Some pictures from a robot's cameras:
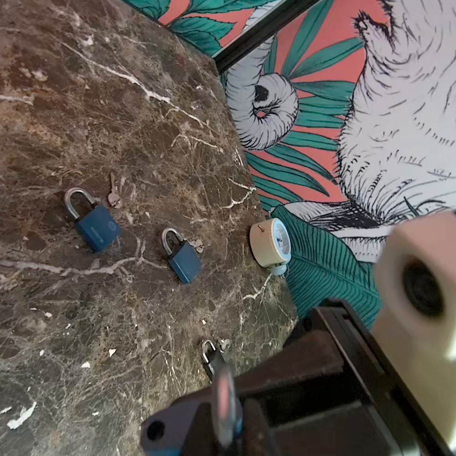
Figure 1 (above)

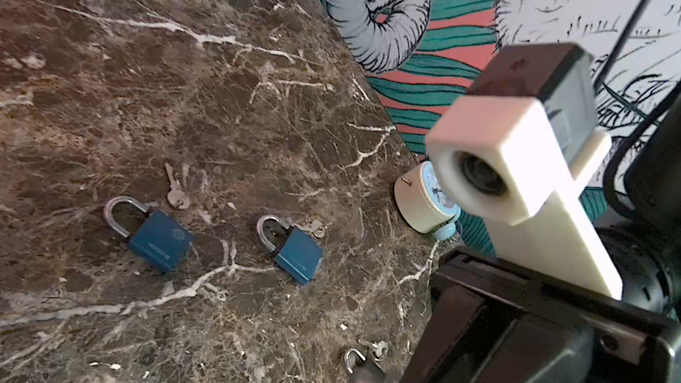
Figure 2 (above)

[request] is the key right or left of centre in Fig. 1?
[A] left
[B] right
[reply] [A]
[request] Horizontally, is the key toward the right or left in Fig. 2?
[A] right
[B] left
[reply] [B]
